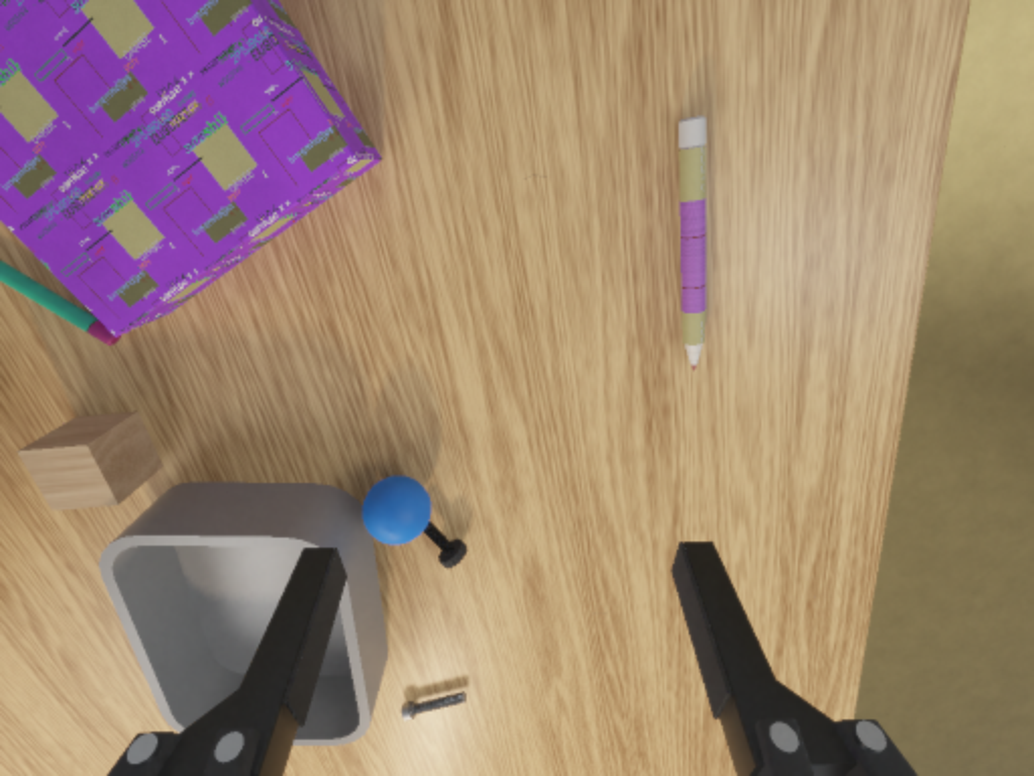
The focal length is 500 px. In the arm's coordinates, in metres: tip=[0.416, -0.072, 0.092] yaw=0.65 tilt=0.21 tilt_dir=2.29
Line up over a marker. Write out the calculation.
Marker: at (691, 233)
Going straight down, the gripper lands at: (515, 342)
Gap right in the image ≈ 0.086 m
Gap up in the image ≈ 0.058 m
Image right, in the arm's axes = (cos(yaw), sin(yaw)) = (cos(0.65), sin(0.65)) = (0.796, 0.605)
Image up, in the arm's axes = (-sin(yaw), cos(yaw)) = (-0.605, 0.796)
Move = gap right × image right + gap up × image up = 0.086 × (0.796, 0.605) + 0.058 × (-0.605, 0.796) = (0.033, 0.098) m
New position = tip + move = (0.416, -0.072) + (0.033, 0.098) = (0.449, 0.026) m
Length of the move = √(0.033² + 0.098²) = 0.103 m
Lined up already (within 0.02 m)? 0.103 ≥ 0.02, so no
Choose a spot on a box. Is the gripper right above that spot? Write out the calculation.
Box: at (162, 142)
Going straight down, the gripper lands at: (515, 342)
Gap right in the image ≈ -0.137 m
Gap up in the image ≈ 0.099 m
Image right, in the arm's axes = (cos(yaw), sin(yaw)) = (cos(0.65), sin(0.65)) = (0.796, 0.605)
Image up, in the arm's axes = (-sin(yaw), cos(yaw)) = (-0.605, 0.796)
Move = gap right × image right + gap up × image up = -0.137 × (0.796, 0.605) + 0.099 × (-0.605, 0.796) = (-0.169, -0.004) m
New position = tip + move = (0.416, -0.072) + (-0.169, -0.004) = (0.247, -0.076) m
Length of the move = √((-0.169)² + (-0.004)²) = 0.169 m
Lined up (within 0.02 m)? 0.169 ≥ 0.02, so no
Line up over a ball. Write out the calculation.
Ball: at (396, 510)
Going straight down, the gripper lands at: (515, 342)
Gap right in the image ≈ -0.066 m
Gap up in the image ≈ -0.085 m
Image right, in the arm's axes = (cos(yaw), sin(yaw)) = (cos(0.65), sin(0.65)) = (0.796, 0.605)
Image up, in the arm's axes = (-sin(yaw), cos(yaw)) = (-0.605, 0.796)
Move = gap right × image right + gap up × image up = -0.066 × (0.796, 0.605) + (-0.085) × (-0.605, 0.796) = (-0.001, -0.108) m
New position = tip + move = (0.416, -0.072) + (-0.001, -0.108) = (0.415, -0.180) m
Length of the move = √((-0.001)² + (-0.108)²) = 0.108 m
Lined up already (within 0.02 m)? 0.108 ≥ 0.02, so no
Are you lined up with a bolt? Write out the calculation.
Bolt: at (449, 548)
Going straight down, the gripper lands at: (515, 342)
Gap right in the image ≈ -0.044 m
Gap up in the image ≈ -0.134 m
Image right, in the arm's axes = (cos(yaw), sin(yaw)) = (cos(0.65), sin(0.65)) = (0.796, 0.605)
Image up, in the arm's axes = (-sin(yaw), cos(yaw)) = (-0.605, 0.796)
Move = gap right × image right + gap up × image up = -0.044 × (0.796, 0.605) + (-0.134) × (-0.605, 0.796) = (0.046, -0.133) m
New position = tip + move = (0.416, -0.072) + (0.046, -0.133) = (0.462, -0.205) m
Length of the move = √(0.046² + (-0.133)²) = 0.141 m
Lined up (within 0.02 m)? 0.141 ≥ 0.02, so no
